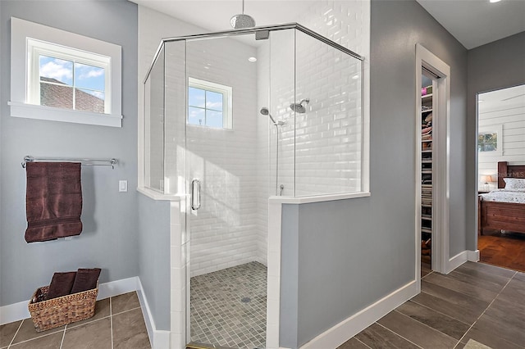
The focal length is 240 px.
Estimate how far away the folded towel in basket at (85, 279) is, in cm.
203.9
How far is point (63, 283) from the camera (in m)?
1.96
